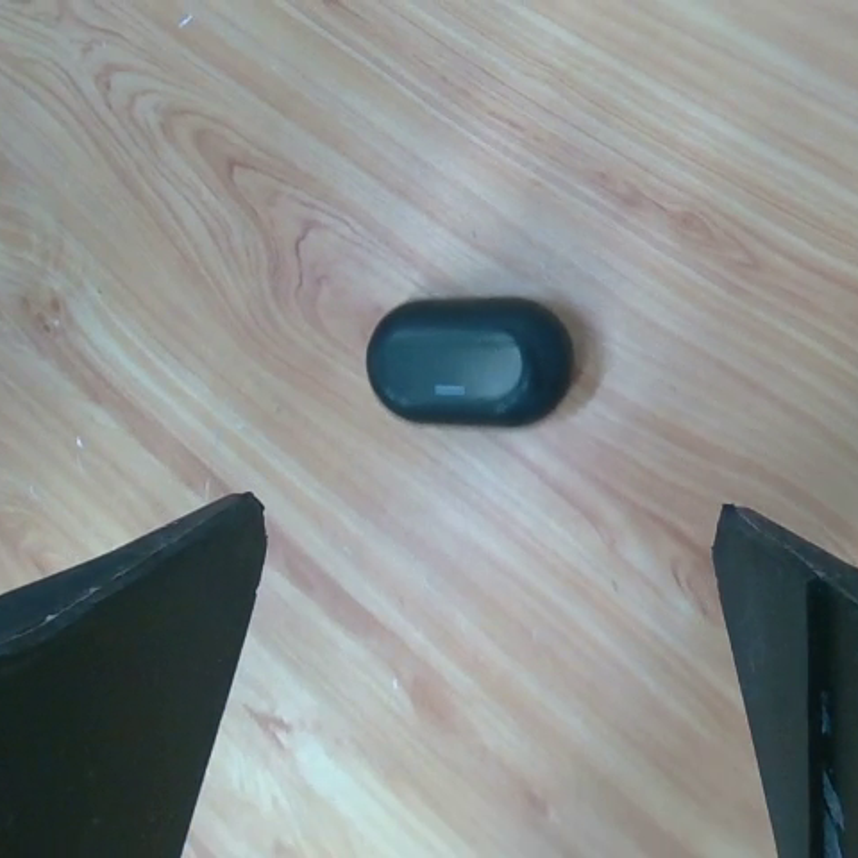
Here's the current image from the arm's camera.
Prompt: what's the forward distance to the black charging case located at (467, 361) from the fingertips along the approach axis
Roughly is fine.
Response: ~7 centimeters

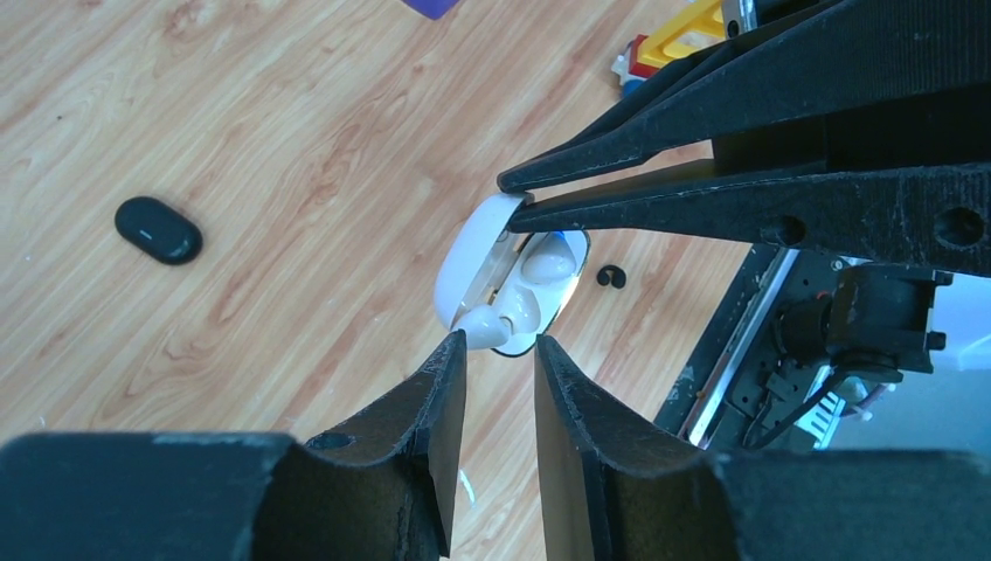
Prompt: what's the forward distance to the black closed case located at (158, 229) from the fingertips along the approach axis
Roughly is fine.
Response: ~20 centimeters

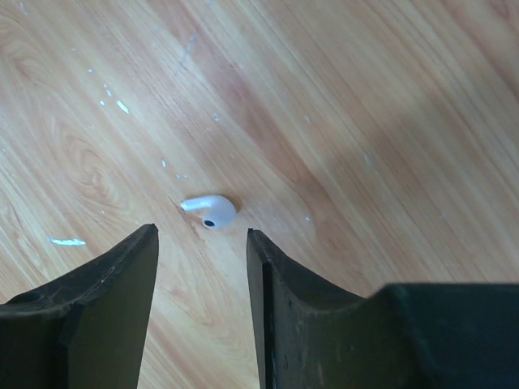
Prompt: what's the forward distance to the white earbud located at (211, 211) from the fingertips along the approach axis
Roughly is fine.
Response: ~3 centimeters

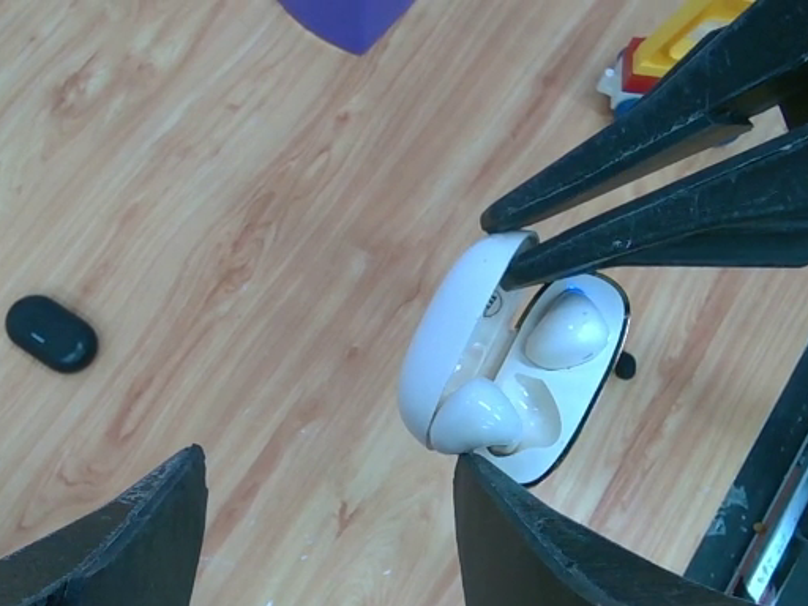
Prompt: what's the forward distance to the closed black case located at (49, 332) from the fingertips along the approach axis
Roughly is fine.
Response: ~23 centimeters

